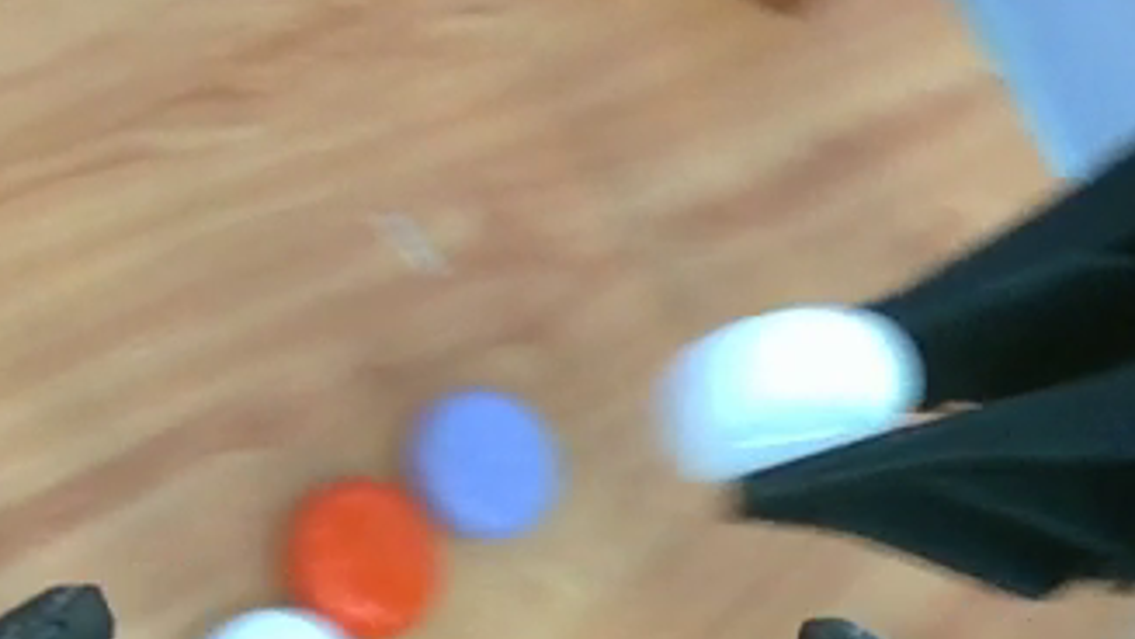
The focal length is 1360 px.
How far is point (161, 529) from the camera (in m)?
0.385
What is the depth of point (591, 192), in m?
0.509
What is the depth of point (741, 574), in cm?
49.2
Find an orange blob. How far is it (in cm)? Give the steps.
Location: (362, 540)
Edges: (286, 560), (439, 560)
Span in the image = 439 − 286 = 153 px
Real span ≈ 4.7 cm
Depth = focal length × real span / span in the image = 1360 × 4.7 / 153 = 41.8 cm
